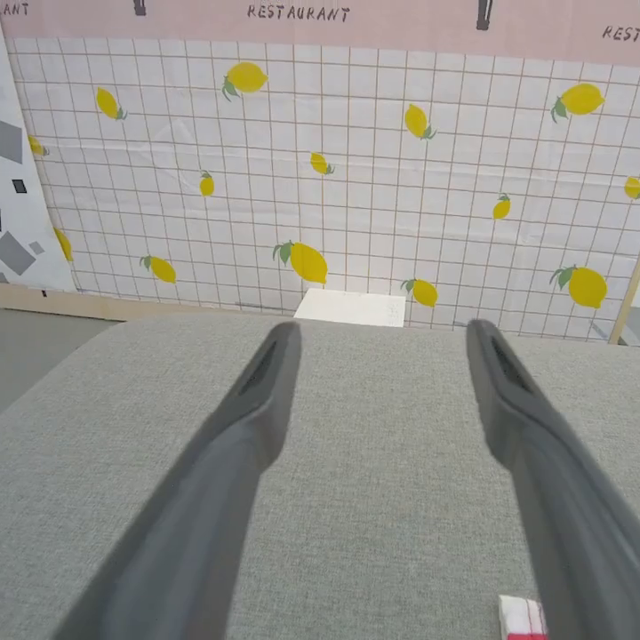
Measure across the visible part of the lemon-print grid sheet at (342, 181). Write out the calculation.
Physical size ~ 46.0 cm
Edge pixels: (334, 287), (353, 48)
Size in the image = sqrt((353 - 334)**2 + (287 - 48)**2) = 240 px
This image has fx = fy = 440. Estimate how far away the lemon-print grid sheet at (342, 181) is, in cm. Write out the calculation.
Depth = focal length * physical size / size in the image = 440 * 46.0 / 240 = 84.3 cm
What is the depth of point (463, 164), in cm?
81.2
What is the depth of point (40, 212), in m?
0.951
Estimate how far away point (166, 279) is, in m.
1.008
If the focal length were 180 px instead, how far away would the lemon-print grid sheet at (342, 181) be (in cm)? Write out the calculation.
Depth = focal length * physical size / size in the image = 180 * 46.0 / 240 = 34.5 cm
